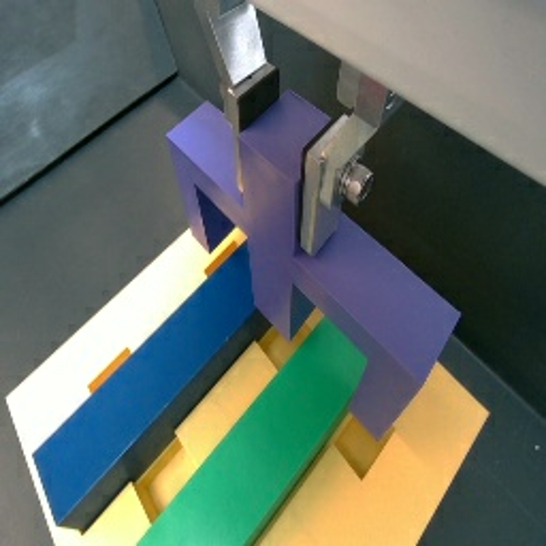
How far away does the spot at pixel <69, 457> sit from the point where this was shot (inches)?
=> 7.3 in
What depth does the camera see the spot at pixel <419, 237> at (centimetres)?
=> 27.9 cm
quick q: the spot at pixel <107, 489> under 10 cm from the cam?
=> No
